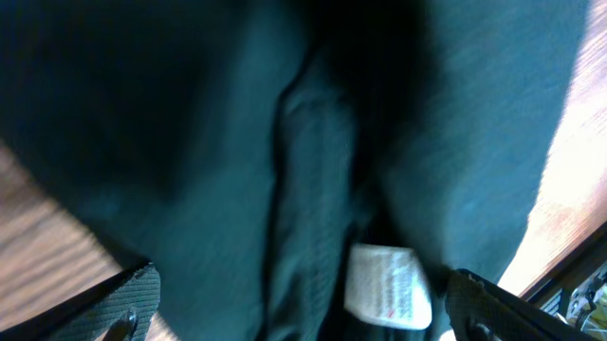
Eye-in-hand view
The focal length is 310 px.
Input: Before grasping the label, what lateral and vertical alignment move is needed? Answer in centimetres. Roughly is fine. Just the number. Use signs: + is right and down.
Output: [3, 2]
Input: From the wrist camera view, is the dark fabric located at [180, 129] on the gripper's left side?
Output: yes
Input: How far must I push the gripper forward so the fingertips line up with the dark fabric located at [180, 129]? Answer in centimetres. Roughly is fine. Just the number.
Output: 2
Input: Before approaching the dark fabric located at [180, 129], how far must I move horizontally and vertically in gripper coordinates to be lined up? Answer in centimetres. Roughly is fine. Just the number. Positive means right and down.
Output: [-4, -4]
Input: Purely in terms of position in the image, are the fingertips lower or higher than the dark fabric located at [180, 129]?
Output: lower
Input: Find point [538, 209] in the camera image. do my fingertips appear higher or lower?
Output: lower
